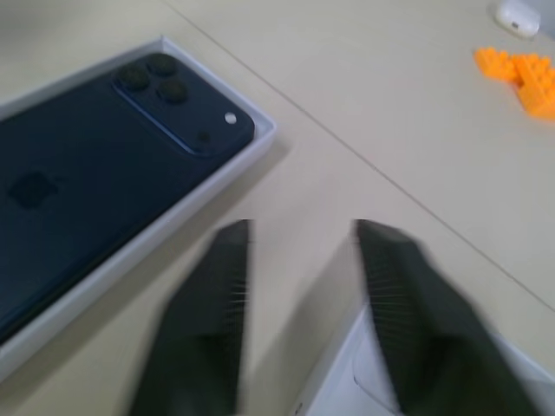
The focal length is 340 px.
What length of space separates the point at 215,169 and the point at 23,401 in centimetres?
11.6

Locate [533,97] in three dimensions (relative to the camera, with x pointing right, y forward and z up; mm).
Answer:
(228, 296, 96)

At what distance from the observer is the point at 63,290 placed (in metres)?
0.123

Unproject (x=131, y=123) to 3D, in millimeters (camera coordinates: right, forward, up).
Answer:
(-69, 165, 41)

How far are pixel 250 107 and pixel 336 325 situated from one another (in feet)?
0.423

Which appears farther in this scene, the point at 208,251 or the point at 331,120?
the point at 331,120

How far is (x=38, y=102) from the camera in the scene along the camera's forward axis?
162 millimetres

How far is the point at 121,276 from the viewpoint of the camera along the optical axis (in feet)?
0.460

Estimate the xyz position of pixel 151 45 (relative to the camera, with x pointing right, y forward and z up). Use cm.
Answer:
(-7.7, 21.6, 10.3)

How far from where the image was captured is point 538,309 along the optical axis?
19.2cm

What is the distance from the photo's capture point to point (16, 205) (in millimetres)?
130

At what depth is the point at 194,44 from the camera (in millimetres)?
229

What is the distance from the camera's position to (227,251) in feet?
0.256

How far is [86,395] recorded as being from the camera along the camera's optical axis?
0.392 feet

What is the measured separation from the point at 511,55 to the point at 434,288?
1.214 feet

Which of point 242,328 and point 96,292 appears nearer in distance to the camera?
point 242,328

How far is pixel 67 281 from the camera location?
4.87 inches

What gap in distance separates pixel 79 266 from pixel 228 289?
0.087m

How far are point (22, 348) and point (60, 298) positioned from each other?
19 millimetres

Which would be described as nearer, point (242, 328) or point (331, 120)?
point (242, 328)

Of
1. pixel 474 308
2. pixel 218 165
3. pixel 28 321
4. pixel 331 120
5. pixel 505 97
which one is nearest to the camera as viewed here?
pixel 474 308

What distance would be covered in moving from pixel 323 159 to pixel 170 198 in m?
0.096

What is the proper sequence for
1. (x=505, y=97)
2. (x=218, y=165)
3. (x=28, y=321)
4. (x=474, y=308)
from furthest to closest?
(x=505, y=97) > (x=218, y=165) > (x=28, y=321) > (x=474, y=308)
